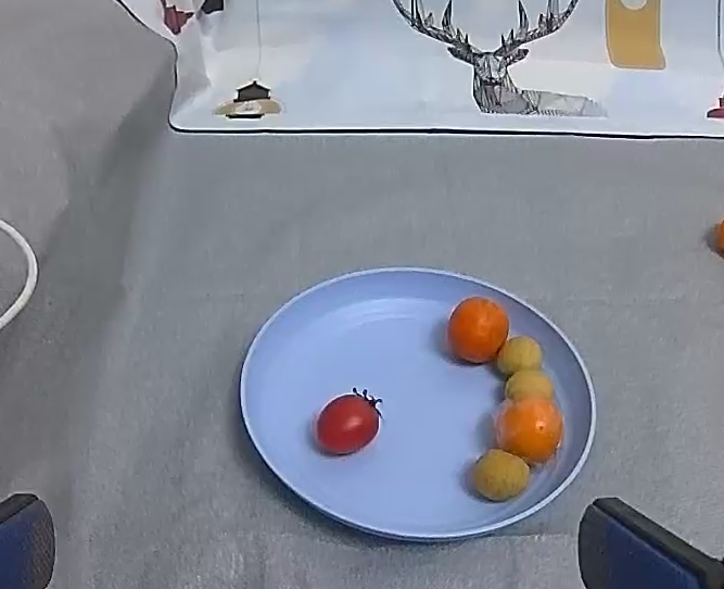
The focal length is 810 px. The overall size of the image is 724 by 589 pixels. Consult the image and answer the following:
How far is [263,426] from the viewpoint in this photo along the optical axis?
1.400 ft

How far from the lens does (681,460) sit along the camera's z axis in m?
0.430

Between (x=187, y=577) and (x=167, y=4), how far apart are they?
0.491 metres

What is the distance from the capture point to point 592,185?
0.629 meters

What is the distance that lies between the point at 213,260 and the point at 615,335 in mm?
275

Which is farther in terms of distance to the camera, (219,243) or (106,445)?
(219,243)

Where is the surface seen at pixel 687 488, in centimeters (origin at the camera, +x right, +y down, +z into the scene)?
(18.2, 10.6, 41.4)

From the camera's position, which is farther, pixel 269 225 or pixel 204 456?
pixel 269 225

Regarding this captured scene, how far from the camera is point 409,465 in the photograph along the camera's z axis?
421 mm

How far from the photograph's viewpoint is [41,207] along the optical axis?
15.81 inches

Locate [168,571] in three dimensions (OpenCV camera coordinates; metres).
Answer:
(-0.093, 0.134, 0.367)

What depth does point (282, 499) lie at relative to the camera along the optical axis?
39.8 cm

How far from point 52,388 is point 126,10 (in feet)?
1.075

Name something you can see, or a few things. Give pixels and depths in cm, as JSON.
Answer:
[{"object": "printed deer cloth", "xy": [563, 19], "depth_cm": 75.8}, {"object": "blue plate", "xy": [303, 366], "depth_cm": 46.5}]

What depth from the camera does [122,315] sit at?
0.499 meters

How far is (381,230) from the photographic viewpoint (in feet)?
1.902

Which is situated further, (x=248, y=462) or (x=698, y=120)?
(x=698, y=120)

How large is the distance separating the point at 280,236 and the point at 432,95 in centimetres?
24.6
